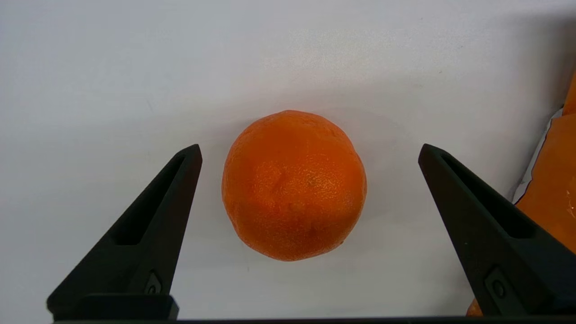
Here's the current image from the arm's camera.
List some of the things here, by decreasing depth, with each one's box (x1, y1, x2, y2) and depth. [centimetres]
- orange plastic bag: [467, 73, 576, 316]; 16.4 cm
- orange fruit: [221, 110, 367, 261]; 11.8 cm

